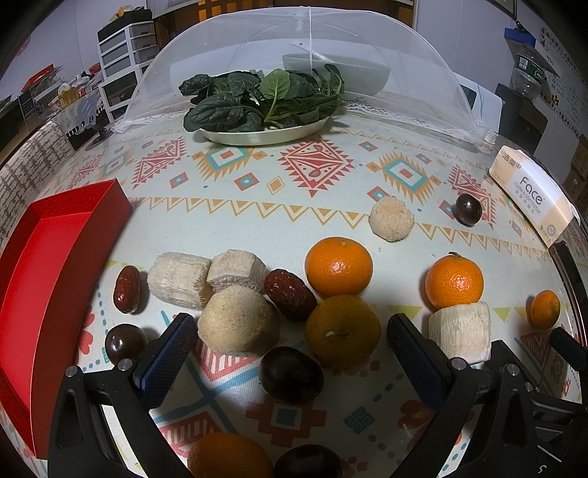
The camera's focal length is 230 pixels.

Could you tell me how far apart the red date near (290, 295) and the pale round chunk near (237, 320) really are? Around 0.029 metres, point to point.
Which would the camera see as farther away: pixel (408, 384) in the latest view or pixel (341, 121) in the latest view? It would be pixel (341, 121) in the latest view.
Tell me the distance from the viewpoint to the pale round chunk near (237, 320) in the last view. Looks like 0.090 metres.
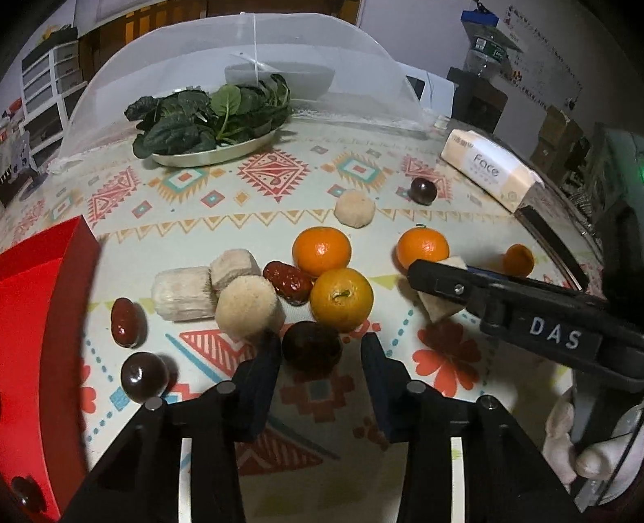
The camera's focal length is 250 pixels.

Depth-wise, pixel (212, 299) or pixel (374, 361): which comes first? Pixel (374, 361).
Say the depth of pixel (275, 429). 0.099 metres or so.
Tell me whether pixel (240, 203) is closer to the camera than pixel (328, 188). Yes.
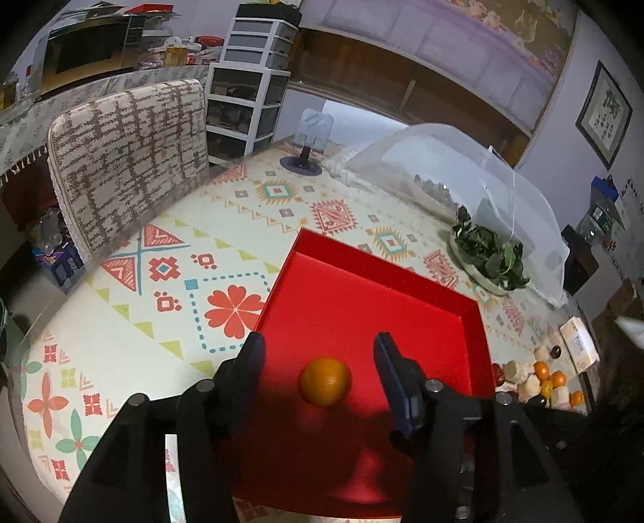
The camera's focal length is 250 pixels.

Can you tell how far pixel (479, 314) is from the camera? About 0.249 metres from the camera.
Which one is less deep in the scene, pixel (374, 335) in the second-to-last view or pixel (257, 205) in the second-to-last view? The closer one is pixel (374, 335) in the second-to-last view.
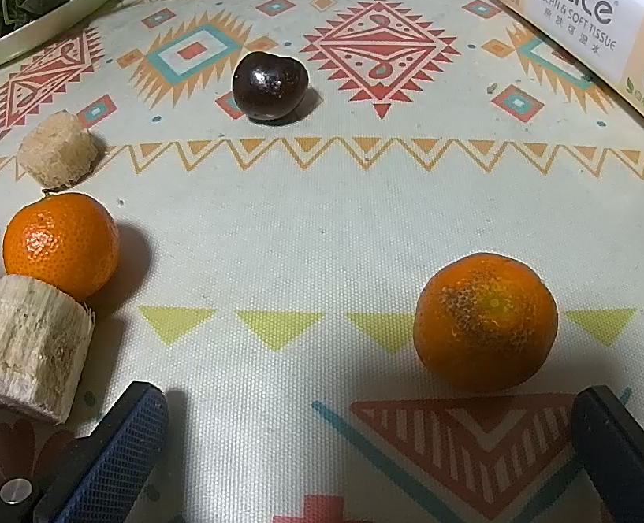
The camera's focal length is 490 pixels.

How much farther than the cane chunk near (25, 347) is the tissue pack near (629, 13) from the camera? The tissue pack near (629, 13) is 0.046 metres farther back.
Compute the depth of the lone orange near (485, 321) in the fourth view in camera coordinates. About 0.096 metres from the camera.
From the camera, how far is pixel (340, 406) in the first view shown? Depth: 0.089 metres.
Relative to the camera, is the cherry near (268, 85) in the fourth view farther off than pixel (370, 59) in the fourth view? No.
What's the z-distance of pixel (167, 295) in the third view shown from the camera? That's 0.188 metres.
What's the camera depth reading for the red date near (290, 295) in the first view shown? About 0.107 metres from the camera.
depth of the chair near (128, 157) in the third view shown It's about 0.317 metres away.
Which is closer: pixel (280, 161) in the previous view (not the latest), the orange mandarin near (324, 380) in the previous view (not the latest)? The orange mandarin near (324, 380) in the previous view (not the latest), by the look of it.
